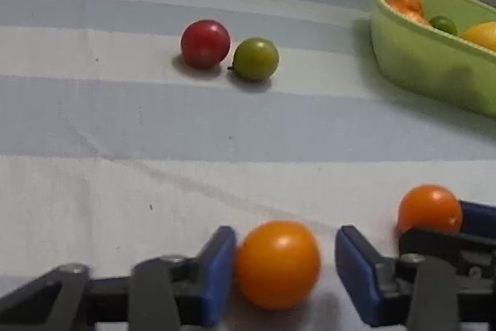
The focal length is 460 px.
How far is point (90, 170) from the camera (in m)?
0.181
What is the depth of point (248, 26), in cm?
34.3
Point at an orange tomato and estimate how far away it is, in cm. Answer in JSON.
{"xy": [277, 264], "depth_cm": 13.9}
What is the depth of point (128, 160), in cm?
19.3
